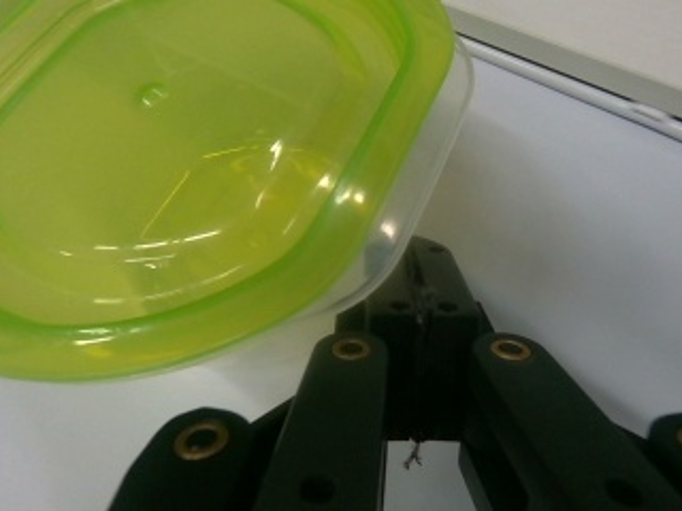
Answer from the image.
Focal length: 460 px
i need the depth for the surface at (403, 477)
Seen from the camera, the surface at (403, 477) lies at a depth of 9.7 centimetres.
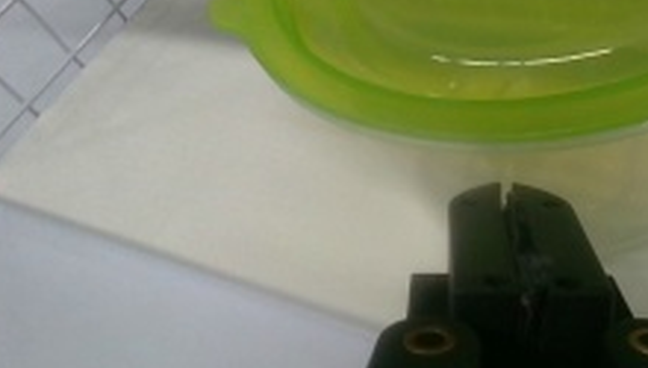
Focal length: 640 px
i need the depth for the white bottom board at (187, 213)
Seen from the camera, the white bottom board at (187, 213) lies at a depth of 18.7 centimetres.
